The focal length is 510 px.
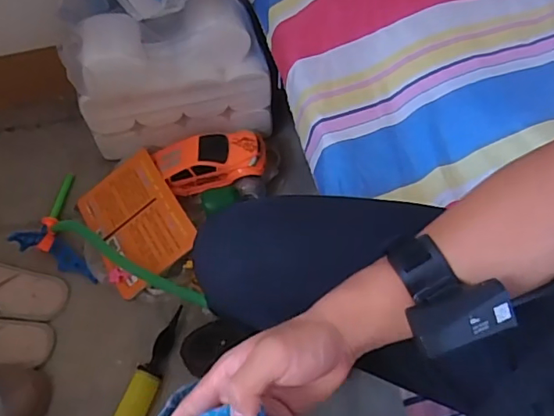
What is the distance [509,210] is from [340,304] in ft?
0.474

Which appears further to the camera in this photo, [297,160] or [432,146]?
[297,160]

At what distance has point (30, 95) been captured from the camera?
3.867 feet

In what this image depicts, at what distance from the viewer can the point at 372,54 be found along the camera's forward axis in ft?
2.608

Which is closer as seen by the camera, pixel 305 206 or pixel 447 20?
pixel 305 206

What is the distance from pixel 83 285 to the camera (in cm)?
97.5

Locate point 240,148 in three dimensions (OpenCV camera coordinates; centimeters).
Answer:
(-7.1, -11.9, 99.2)

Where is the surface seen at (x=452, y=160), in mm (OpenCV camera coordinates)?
(232, -64, 673)

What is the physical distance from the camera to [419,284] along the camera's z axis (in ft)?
1.273

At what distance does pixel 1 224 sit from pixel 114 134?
11.27 inches

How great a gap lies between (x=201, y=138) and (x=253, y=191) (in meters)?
0.146

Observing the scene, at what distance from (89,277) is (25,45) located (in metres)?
0.533

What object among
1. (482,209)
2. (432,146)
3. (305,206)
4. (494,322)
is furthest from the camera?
(432,146)

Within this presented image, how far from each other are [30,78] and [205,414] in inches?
40.40

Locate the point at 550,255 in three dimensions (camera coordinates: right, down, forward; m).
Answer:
(0.197, 0.033, 0.375)

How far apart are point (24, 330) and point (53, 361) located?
8.2 cm

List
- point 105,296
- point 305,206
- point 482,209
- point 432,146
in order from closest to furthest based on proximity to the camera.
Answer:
point 482,209 < point 305,206 < point 432,146 < point 105,296

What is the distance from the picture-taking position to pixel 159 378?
0.863 metres

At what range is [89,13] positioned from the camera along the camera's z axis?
0.943 meters

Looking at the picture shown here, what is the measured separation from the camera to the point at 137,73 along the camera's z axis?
2.960 feet

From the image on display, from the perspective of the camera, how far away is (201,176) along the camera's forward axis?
39.36 inches

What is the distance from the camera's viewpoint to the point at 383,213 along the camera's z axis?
497 mm
